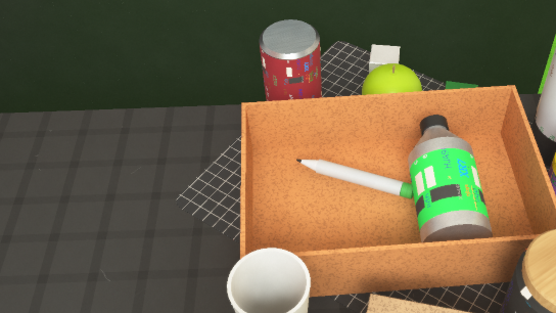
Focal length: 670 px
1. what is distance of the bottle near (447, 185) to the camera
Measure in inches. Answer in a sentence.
The range from the camera to the bottle near (447, 185) is 25.2 inches.
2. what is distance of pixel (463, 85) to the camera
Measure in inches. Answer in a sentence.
The range from the camera to pixel (463, 85) is 30.9 inches.
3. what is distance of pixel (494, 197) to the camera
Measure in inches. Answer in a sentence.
The range from the camera to pixel (494, 197) is 28.2 inches.
